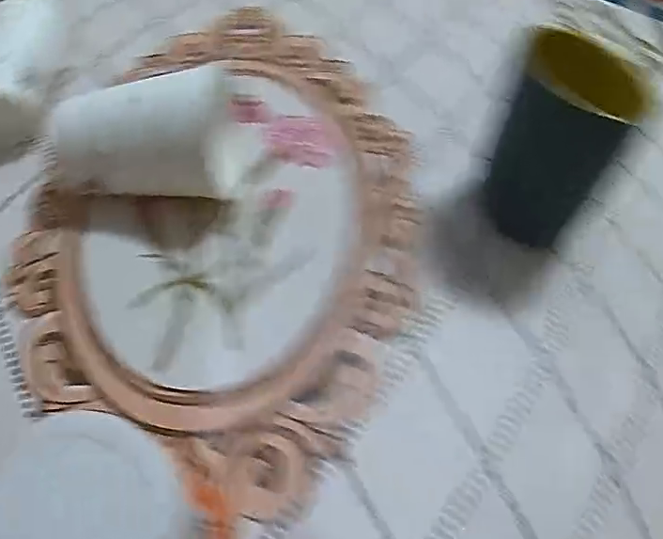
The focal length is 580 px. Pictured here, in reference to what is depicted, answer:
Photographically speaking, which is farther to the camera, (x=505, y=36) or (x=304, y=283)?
(x=505, y=36)

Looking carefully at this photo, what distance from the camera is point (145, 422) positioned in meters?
0.235

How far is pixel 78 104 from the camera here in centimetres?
26.7

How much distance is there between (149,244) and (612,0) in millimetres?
1666

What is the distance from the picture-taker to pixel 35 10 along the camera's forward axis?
1.037 feet

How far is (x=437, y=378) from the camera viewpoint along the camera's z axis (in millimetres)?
264

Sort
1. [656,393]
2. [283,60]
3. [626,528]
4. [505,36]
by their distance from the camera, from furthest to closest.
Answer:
[505,36] → [283,60] → [656,393] → [626,528]

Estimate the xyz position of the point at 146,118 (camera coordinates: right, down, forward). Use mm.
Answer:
(-83, -74, 256)

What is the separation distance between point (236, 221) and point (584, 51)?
0.207 meters

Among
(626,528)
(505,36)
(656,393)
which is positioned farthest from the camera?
(505,36)

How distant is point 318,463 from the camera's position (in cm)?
23.4

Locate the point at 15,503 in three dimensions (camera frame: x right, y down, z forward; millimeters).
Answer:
(-82, 58, 126)

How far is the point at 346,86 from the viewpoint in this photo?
0.381 meters

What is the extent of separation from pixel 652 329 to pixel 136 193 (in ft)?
0.960

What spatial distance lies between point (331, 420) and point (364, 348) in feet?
0.130

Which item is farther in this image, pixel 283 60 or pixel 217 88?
pixel 283 60

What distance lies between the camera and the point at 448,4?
0.472m

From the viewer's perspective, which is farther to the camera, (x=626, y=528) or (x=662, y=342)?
(x=662, y=342)

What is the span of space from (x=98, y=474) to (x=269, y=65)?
32.0cm

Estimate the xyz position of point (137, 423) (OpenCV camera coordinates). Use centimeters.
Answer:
(-8.4, 6.6, 23.5)

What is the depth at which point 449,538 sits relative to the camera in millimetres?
221

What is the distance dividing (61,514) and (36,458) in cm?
1.8

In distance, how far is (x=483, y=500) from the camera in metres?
0.232
